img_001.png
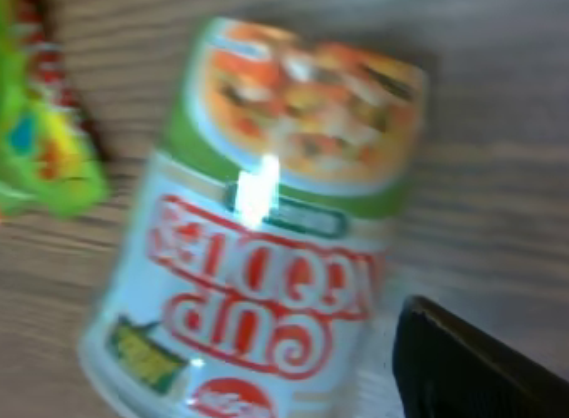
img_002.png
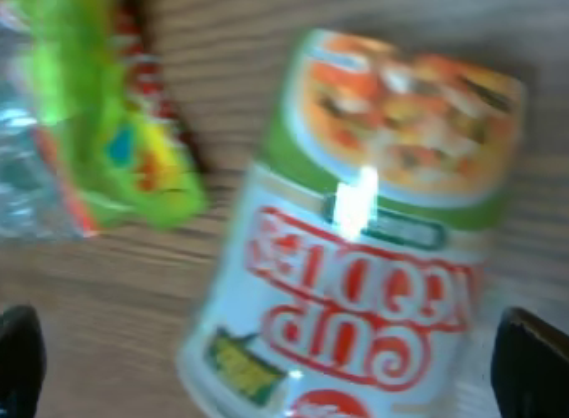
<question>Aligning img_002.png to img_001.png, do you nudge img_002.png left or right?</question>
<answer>Left</answer>
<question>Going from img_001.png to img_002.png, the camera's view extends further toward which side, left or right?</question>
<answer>Left</answer>
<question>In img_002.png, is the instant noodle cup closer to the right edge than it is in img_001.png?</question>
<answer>Yes</answer>
